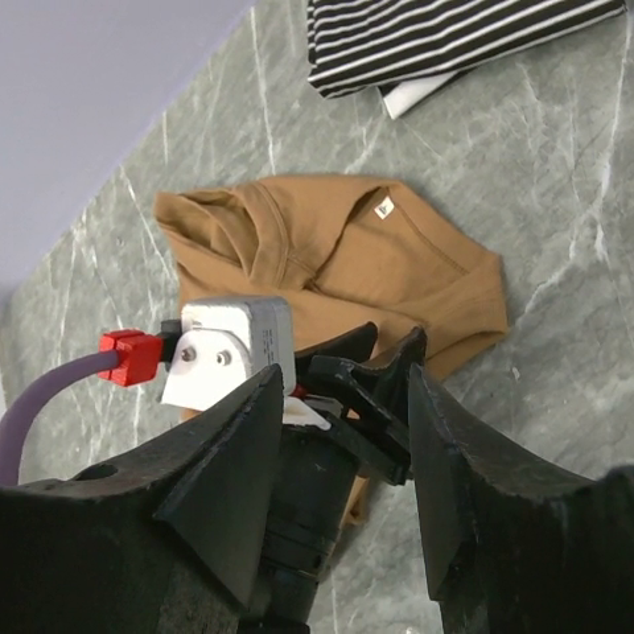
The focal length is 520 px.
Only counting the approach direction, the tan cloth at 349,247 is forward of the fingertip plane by 21.7 cm.
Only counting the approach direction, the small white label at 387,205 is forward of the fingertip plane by 23.0 cm.
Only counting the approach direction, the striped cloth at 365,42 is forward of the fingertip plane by 28.8 cm.
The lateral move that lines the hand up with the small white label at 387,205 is 2.2 cm to the right.
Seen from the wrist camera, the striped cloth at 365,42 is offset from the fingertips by 0.5 cm to the right.
